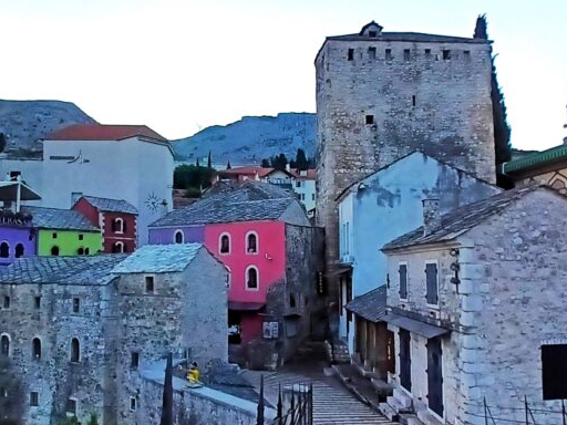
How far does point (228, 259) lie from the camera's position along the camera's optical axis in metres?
24.9

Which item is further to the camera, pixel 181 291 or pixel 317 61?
pixel 317 61

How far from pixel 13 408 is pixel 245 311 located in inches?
385

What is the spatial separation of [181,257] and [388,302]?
7.25 metres

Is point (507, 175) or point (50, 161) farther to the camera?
point (50, 161)

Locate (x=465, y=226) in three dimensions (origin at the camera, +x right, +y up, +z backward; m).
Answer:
(3.57, -0.29, -11.36)

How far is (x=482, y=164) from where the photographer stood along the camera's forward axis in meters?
27.4

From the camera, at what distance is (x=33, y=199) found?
112 feet

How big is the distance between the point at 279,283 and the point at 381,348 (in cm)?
696

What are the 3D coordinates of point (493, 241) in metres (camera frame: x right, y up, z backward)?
(4.02, -0.58, -11.13)

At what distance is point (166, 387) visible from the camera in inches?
90.2

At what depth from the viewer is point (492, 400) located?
10760mm

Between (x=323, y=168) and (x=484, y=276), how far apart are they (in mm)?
17232

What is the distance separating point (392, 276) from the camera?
1573 centimetres

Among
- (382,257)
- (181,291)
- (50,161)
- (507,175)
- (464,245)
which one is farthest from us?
(50,161)

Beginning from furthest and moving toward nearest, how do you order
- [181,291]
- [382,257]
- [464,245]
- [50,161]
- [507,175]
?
[50,161]
[507,175]
[382,257]
[181,291]
[464,245]

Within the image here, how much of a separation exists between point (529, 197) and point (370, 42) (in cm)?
1778

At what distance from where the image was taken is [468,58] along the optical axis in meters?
27.7

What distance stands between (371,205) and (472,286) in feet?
36.6

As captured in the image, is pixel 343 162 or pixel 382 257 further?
pixel 343 162

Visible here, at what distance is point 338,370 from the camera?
20087 mm

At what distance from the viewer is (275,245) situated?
24091 millimetres

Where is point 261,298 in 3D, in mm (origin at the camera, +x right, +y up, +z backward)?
(-951, -3666, -23910)
